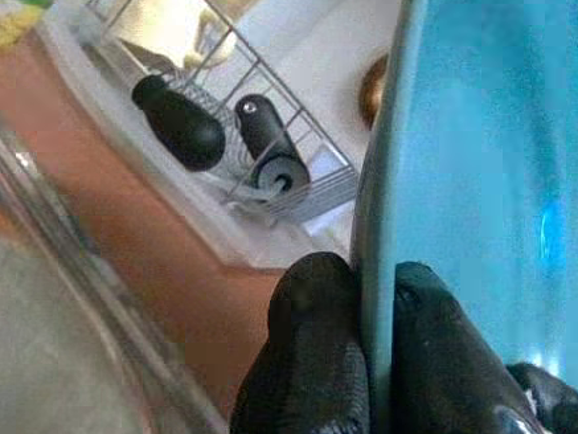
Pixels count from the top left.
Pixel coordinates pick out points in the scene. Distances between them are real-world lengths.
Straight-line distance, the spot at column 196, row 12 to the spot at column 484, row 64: 39.1 centimeters.
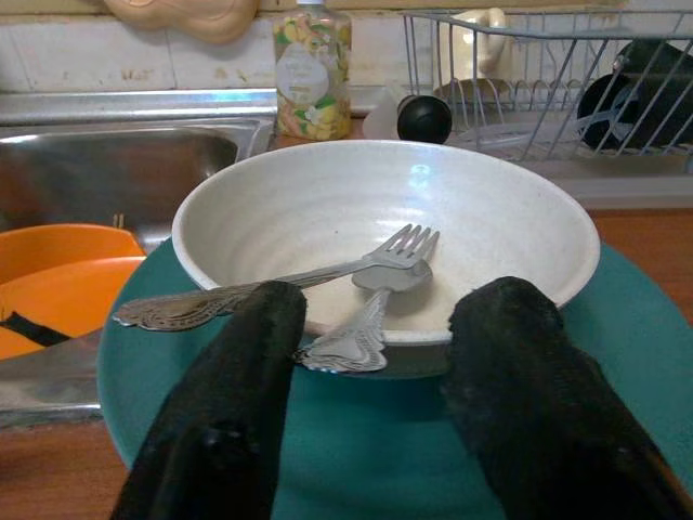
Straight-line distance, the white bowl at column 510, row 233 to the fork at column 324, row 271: 9.1 centimeters.
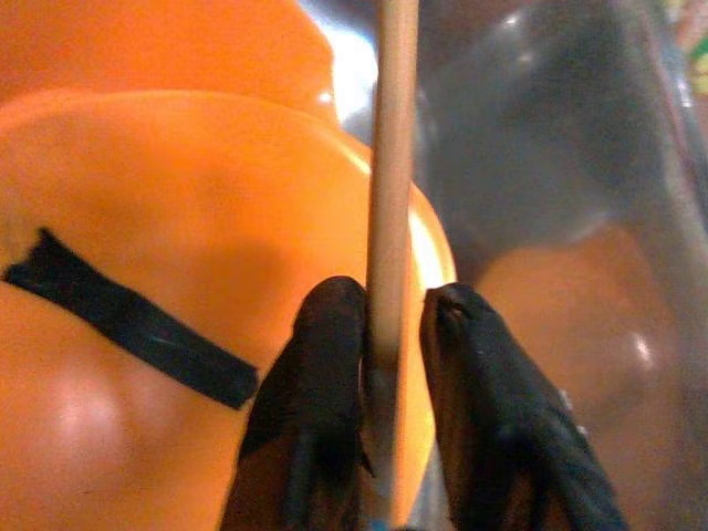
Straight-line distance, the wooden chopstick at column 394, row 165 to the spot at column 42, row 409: 12.4 centimeters.
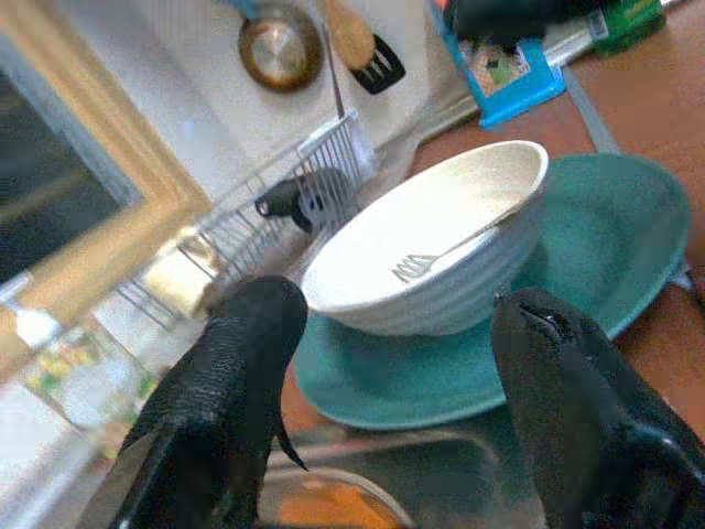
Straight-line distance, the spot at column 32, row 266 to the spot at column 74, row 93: 28.6 centimeters.
